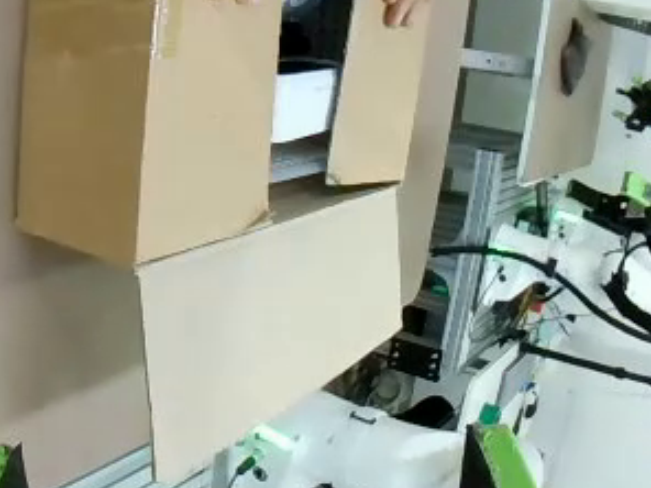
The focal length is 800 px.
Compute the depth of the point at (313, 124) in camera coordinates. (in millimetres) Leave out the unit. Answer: 566
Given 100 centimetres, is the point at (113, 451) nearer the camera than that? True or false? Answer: True
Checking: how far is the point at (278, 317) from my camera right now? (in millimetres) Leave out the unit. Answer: 537
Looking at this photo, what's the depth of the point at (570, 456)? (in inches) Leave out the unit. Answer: 149.9
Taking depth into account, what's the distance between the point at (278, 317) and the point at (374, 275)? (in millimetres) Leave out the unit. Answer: 156
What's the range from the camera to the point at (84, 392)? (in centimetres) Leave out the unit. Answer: 54.7
